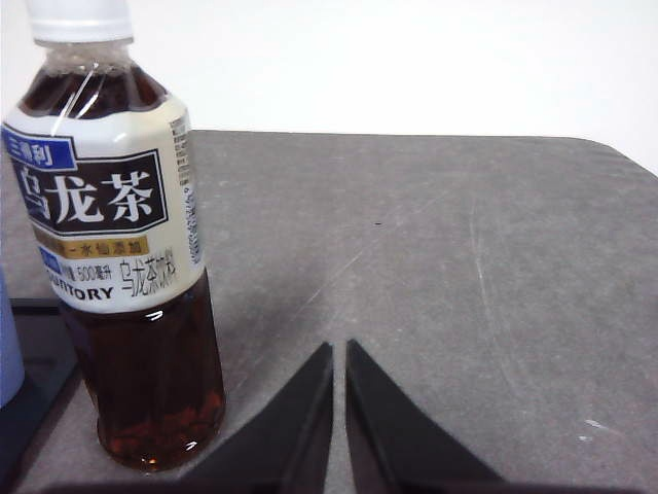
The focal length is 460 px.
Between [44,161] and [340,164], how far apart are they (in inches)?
18.44

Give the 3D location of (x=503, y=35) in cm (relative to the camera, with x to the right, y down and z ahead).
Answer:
(22.7, -28.7, 63.7)

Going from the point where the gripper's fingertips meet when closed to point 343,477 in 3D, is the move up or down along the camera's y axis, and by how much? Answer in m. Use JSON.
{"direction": "down", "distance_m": 0.085}

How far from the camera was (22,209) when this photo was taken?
451 mm

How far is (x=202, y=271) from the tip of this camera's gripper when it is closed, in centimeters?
10.0

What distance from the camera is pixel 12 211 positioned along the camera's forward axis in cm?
44.5

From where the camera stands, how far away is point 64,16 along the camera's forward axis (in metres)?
0.143

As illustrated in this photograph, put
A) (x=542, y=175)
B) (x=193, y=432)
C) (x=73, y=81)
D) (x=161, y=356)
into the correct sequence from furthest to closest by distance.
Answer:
(x=542, y=175), (x=193, y=432), (x=161, y=356), (x=73, y=81)

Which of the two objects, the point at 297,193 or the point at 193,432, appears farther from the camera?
the point at 297,193

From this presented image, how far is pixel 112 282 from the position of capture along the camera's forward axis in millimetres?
172

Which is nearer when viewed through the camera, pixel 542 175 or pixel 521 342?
pixel 521 342

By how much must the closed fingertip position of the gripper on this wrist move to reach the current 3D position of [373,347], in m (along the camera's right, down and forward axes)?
(0.023, 0.039, 0.187)

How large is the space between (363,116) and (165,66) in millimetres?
287

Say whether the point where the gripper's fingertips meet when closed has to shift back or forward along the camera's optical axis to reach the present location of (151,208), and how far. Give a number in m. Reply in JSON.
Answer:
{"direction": "forward", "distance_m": 0.042}

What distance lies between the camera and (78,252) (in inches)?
6.46

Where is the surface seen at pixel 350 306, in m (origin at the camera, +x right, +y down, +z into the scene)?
(0.010, 0.045, 0.347)

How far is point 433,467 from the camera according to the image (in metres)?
0.069

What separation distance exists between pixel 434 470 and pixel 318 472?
0.036m

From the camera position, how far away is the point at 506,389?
11.15 inches

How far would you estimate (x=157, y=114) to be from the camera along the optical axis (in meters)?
0.160

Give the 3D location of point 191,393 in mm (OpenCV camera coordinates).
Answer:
(-69, 70, 219)

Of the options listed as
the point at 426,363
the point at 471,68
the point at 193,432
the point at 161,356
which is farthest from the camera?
the point at 471,68

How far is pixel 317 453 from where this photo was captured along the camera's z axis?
0.092 metres

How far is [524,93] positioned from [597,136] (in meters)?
0.142

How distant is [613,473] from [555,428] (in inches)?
1.32

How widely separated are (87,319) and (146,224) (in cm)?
4.8

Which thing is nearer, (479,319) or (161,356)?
(161,356)
